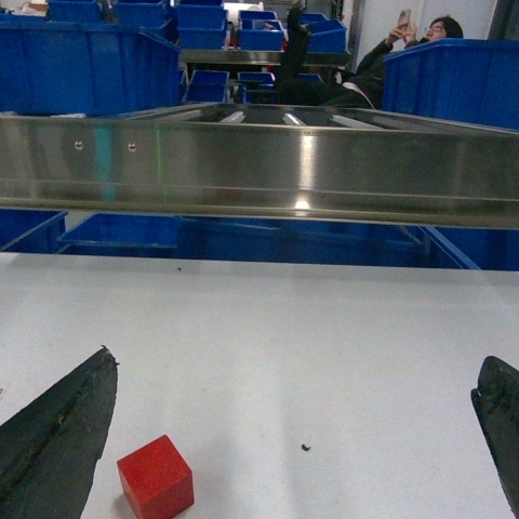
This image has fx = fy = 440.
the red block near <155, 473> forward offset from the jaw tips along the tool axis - 0.09 m
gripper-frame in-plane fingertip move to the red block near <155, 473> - left 0.07 m, down 0.17 m
